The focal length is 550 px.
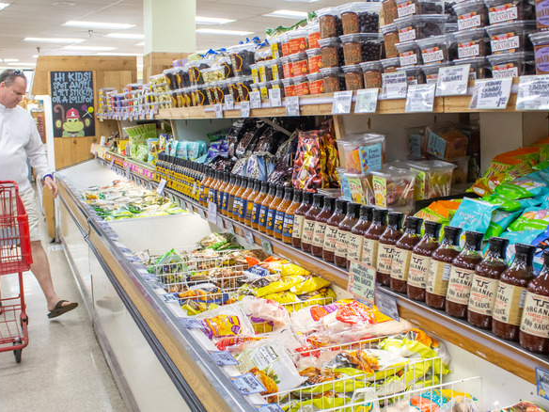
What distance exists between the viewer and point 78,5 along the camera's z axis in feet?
33.0

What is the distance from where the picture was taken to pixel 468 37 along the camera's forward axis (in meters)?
1.28

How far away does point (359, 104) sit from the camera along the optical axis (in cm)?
166

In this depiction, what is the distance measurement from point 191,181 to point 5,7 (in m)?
8.90

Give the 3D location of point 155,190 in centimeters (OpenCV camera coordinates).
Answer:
(-92, -12, 428)

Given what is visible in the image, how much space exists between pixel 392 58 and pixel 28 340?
337 cm

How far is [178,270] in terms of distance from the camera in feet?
8.74

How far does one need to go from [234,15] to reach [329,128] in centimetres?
974

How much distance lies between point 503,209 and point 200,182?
6.43 feet

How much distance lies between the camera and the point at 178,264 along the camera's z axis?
8.75 feet

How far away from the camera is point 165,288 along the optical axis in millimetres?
2370

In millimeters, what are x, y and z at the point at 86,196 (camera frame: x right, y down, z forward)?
(-1685, -89, 4981)

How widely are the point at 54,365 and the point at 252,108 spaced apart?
226cm

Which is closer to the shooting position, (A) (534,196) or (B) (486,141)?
(A) (534,196)

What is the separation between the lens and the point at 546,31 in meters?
1.09

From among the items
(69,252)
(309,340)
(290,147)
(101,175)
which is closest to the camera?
(309,340)

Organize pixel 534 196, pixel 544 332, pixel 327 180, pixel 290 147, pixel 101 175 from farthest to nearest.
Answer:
pixel 101 175, pixel 290 147, pixel 327 180, pixel 534 196, pixel 544 332

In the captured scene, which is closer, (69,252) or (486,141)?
(486,141)

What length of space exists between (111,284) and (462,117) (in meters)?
1.88

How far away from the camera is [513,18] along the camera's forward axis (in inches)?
46.3

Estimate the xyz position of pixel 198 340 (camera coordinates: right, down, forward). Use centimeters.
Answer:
(-22, 40, 162)

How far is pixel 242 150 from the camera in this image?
3.14 m

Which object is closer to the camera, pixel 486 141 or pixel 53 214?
pixel 486 141
